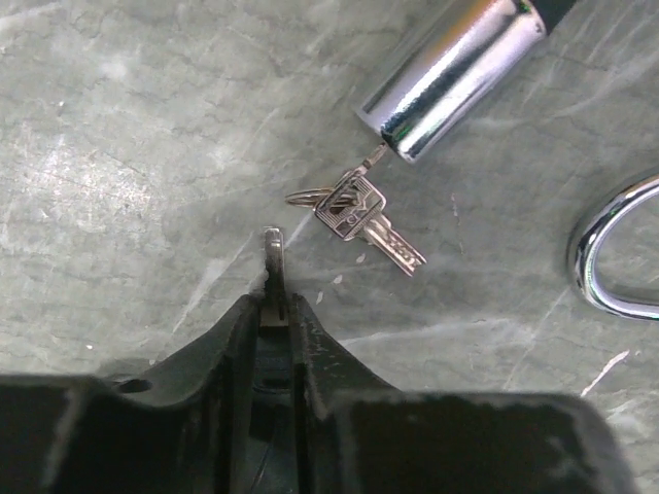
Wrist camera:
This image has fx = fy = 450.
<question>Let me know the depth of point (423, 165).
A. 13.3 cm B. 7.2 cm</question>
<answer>A. 13.3 cm</answer>
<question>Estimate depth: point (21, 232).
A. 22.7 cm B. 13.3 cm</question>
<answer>B. 13.3 cm</answer>
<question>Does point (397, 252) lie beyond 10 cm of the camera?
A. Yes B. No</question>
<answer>A. Yes</answer>
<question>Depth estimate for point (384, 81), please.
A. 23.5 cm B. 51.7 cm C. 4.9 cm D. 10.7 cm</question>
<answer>D. 10.7 cm</answer>
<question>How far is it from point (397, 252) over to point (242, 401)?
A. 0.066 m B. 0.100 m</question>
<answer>A. 0.066 m</answer>
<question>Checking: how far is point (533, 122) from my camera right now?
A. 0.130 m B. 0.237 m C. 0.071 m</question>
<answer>A. 0.130 m</answer>
